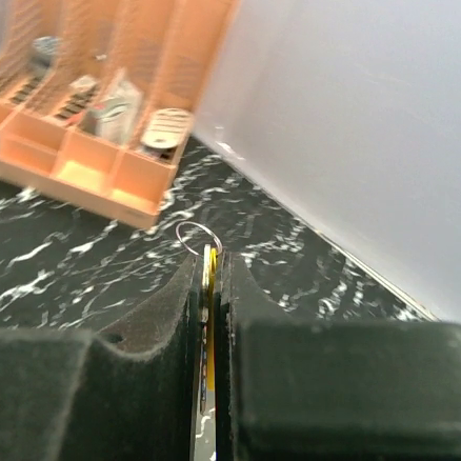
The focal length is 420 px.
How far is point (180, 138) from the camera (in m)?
0.757
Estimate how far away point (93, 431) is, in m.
0.037
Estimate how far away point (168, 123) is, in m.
0.795
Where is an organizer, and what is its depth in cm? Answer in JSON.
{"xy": [131, 16], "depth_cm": 70.3}
